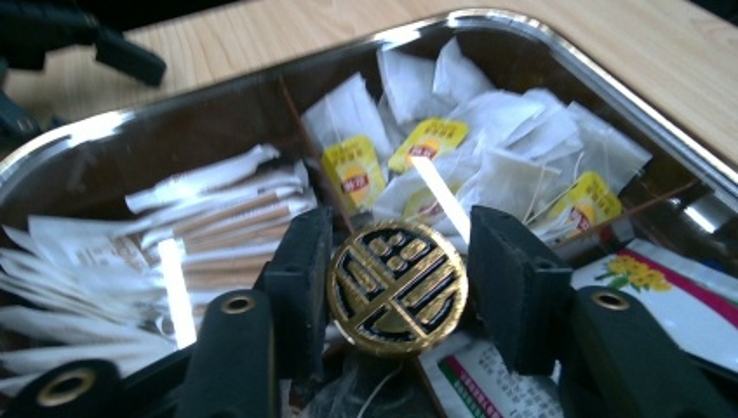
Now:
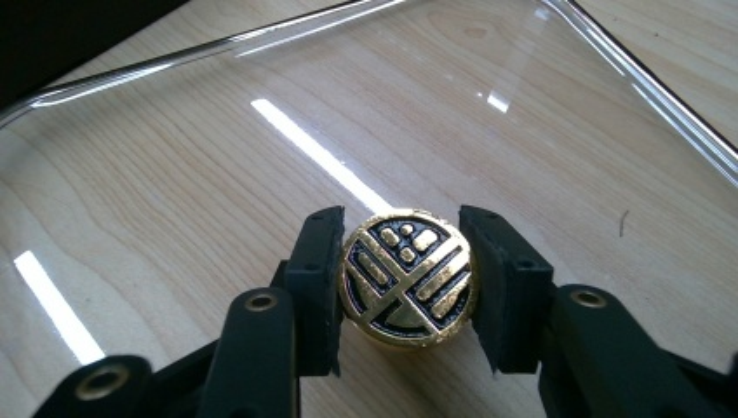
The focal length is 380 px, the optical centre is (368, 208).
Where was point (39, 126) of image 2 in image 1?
out of view
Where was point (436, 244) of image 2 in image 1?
moved
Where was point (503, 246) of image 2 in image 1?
on the gripper
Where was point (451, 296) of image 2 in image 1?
moved
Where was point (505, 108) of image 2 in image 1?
out of view
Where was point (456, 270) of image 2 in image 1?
moved
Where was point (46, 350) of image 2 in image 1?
out of view
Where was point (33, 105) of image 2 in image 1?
out of view
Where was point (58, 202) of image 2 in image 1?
out of view
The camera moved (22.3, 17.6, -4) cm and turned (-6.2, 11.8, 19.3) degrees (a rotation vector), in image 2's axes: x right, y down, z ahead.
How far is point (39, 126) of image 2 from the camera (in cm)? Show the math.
In image 1: out of view, so can't triangulate
Estimated depth ≈ 15.4 cm
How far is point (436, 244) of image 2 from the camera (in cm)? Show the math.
In image 1: it moved, so can't triangulate
Estimated depth ≈ 7.4 cm
